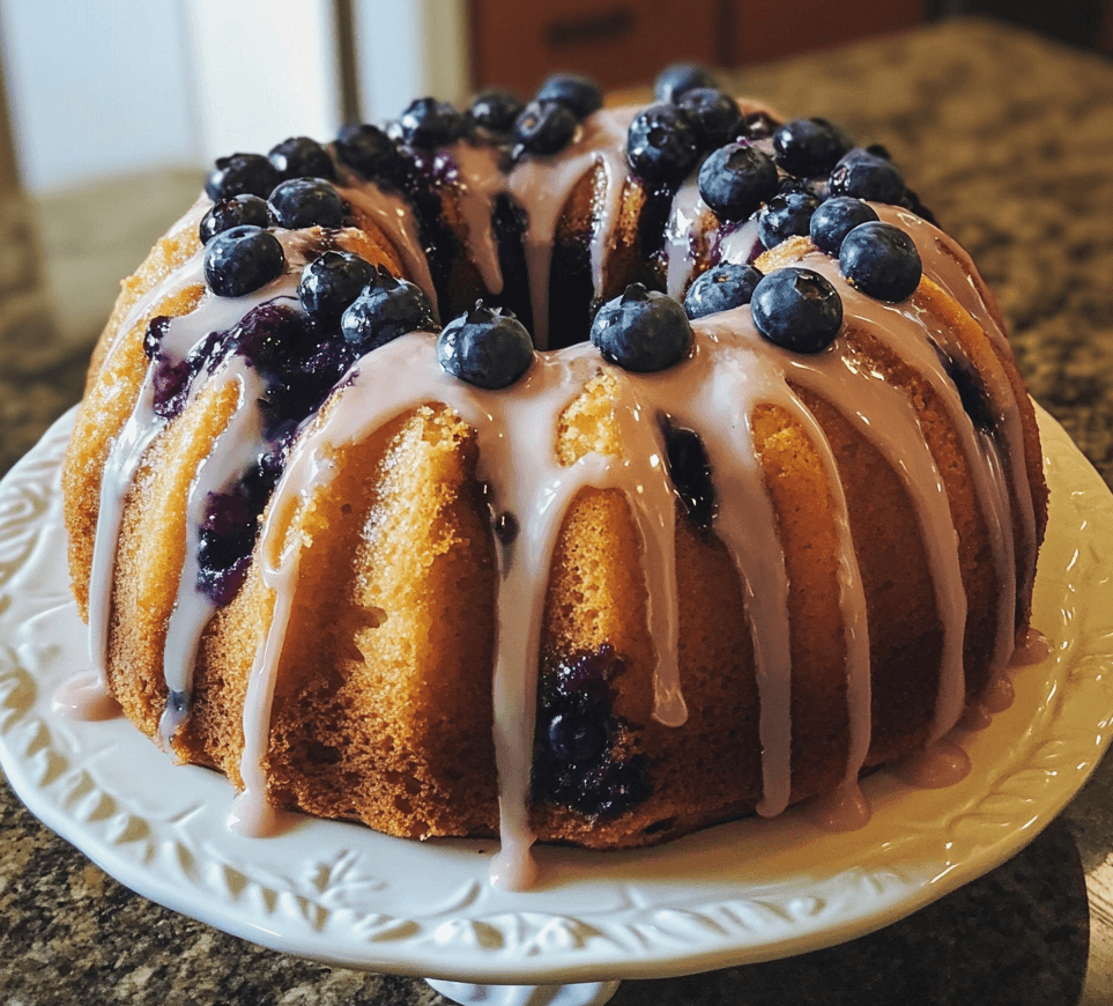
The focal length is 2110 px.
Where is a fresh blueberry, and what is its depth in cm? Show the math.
Pixel: (642, 331)
Opposite edges: (592, 324), (691, 337)
Apparent size = √((691 − 592)² + (337 − 324)²) = 100 px
Physical size ≈ 2.2 cm
Distance from the camera = focal length × physical size / apparent size = 2110 × 2.2 / 100 = 46.4 cm
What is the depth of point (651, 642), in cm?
45.3
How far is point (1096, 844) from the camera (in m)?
0.517
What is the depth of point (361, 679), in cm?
46.4
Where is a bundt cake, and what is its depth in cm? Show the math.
Pixel: (556, 471)
Opposite edges: (71, 498), (1034, 443)
Apparent size = √((1034 − 71)² + (498 − 443)²) = 965 px
Physical size ≈ 21.6 cm
Distance from the camera = focal length × physical size / apparent size = 2110 × 21.6 / 965 = 47.2 cm
